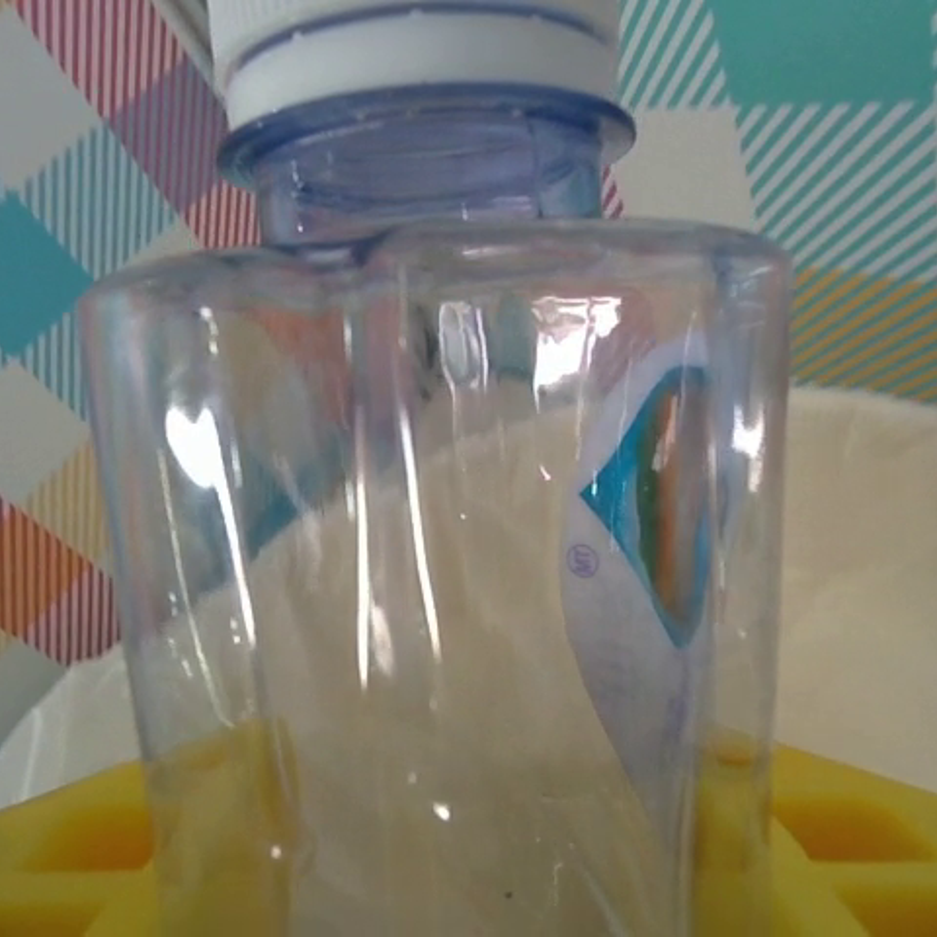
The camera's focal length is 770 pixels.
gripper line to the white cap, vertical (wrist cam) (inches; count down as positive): -3
